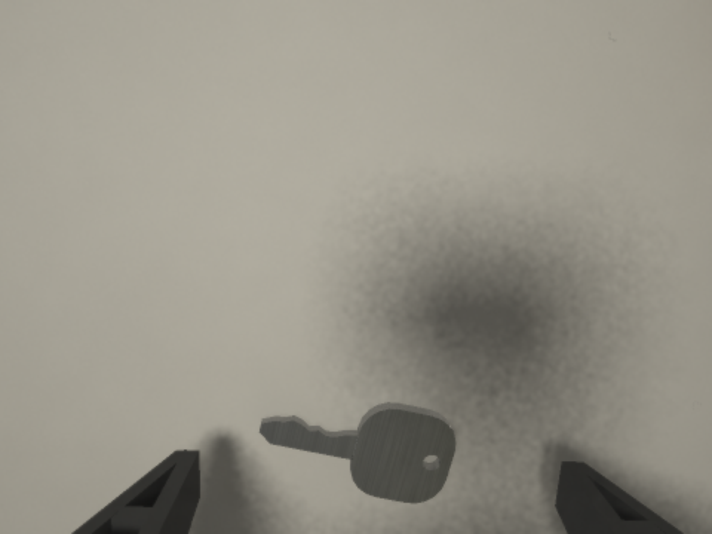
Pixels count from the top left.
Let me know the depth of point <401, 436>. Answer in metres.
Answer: 0.136 metres
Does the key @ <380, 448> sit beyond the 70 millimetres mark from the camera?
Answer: yes
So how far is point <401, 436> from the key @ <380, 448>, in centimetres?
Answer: 0.6 centimetres
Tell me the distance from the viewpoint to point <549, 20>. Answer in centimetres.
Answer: 12.1 centimetres
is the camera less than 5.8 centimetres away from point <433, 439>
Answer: no
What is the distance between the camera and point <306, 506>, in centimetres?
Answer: 14.3 centimetres
